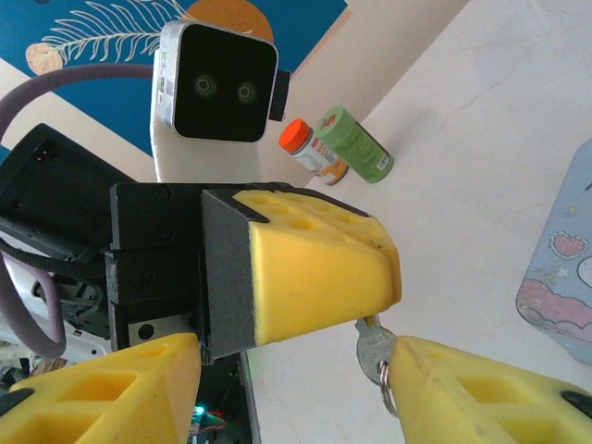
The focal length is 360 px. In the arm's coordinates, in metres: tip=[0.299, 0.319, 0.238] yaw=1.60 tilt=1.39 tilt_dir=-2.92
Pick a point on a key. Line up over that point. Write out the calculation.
Key: at (374, 357)
Where the gripper would land: (299, 351)
Gap right in the image: about 0.007 m
Gap up in the image: about 0.005 m
Image right, in the arm's axes = (cos(yaw), sin(yaw)) = (cos(1.60), sin(1.60)) = (-0.029, 1.000)
Image up, in the arm's axes = (-sin(yaw), cos(yaw)) = (-1.000, -0.029)
Move = gap right * image right + gap up * image up = 0.007 * (-0.029, 1.000) + 0.005 * (-1.000, -0.029) = (-0.005, 0.007) m
New position = tip + move = (0.299, 0.319) + (-0.005, 0.007) = (0.294, 0.326) m
Distance to move = sqrt((-0.005)^2 + 0.007^2) = 0.009 m
Lined up before the move (within 0.02 m)? 0.009 < 0.02, so yes
